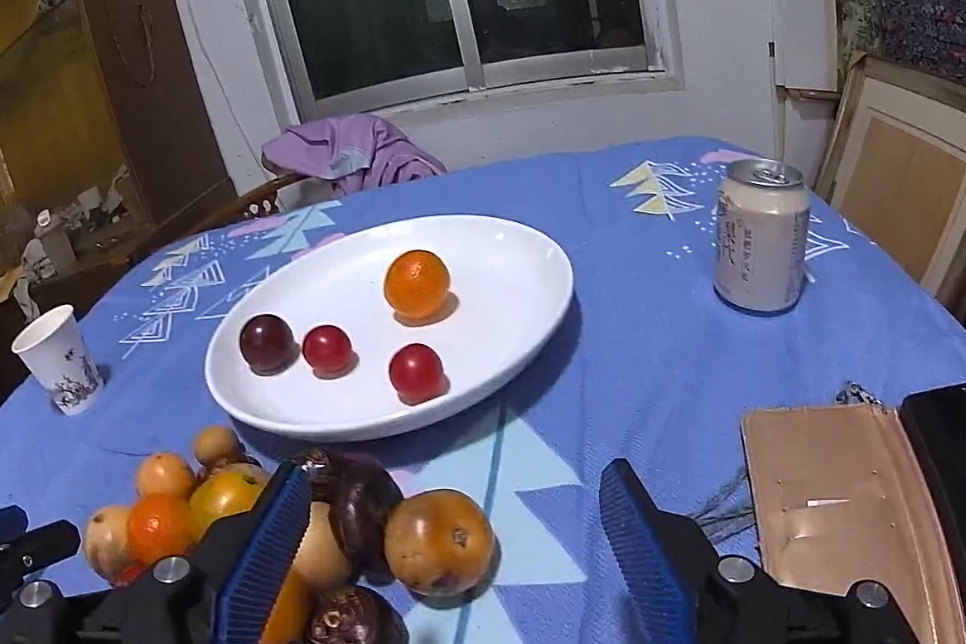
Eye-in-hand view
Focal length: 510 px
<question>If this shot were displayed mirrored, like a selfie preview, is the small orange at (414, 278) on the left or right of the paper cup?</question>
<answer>Left.</answer>
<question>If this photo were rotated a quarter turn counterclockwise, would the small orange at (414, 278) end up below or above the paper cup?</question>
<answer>Above.</answer>
